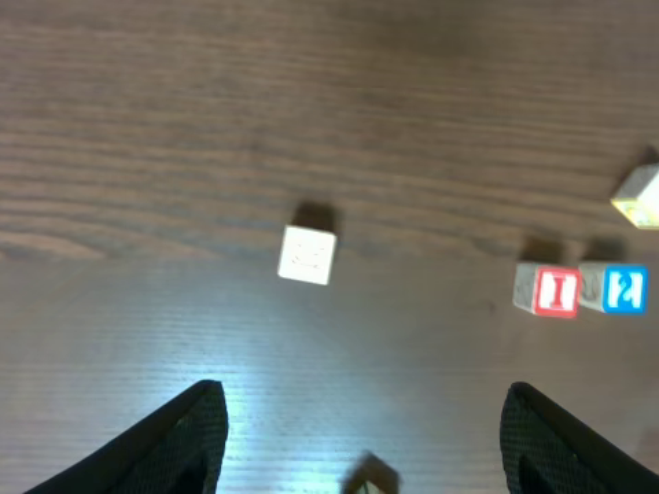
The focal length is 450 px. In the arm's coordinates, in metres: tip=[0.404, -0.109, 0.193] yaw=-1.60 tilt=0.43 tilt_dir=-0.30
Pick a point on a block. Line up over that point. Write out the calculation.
Block: at (654, 198)
Spot straight below the gripper: (322, 285)
Error right in the picture: about 0.210 m
Error up in the picture: about 0.058 m
Picture right, in the arm's axes = (cos(yaw), sin(yaw)) = (cos(-1.60), sin(-1.60)) = (-0.029, -1.000)
Picture up, in the arm's axes = (-sin(yaw), cos(yaw)) = (1.000, -0.029)
Move = error right * picture right + error up * picture up = 0.210 * (-0.029, -1.000) + 0.058 * (1.000, -0.029) = (0.052, -0.212) m
New position = tip + move = (0.404, -0.109) + (0.052, -0.212) = (0.456, -0.321) m
Distance to move = sqrt(0.052^2 + (-0.212)^2) = 0.218 m
Lined up before moving (within 0.02 m)? 0.218 >= 0.02, so no
